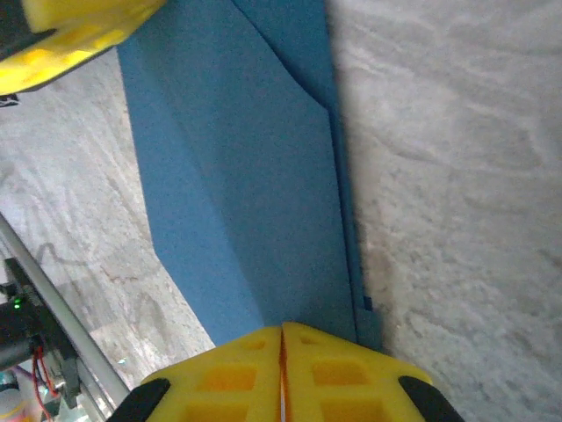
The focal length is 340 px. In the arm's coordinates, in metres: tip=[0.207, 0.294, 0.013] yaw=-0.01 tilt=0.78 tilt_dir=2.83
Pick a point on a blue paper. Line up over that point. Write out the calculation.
Blue paper: pixel (255, 193)
Going straight down, the gripper lands at: (290, 338)
Offset right in the picture ≈ -0.010 m
Offset up in the picture ≈ 0.040 m
Picture right, in the arm's axes = (cos(yaw), sin(yaw)) = (cos(-0.01), sin(-0.01)) = (1.000, -0.010)
Picture up, in the arm's axes = (-sin(yaw), cos(yaw)) = (0.010, 1.000)
Move = offset right × picture right + offset up × picture up = -0.010 × (1.000, -0.010) + 0.040 × (0.010, 1.000) = (-0.010, 0.040) m
Target = tip + move = (0.207, 0.294) + (-0.010, 0.040) = (0.197, 0.334) m
Length of the move = √((-0.010)² + 0.040²) = 0.041 m
Lined up already (within 0.02 m)? 0.041 ≥ 0.02, so no
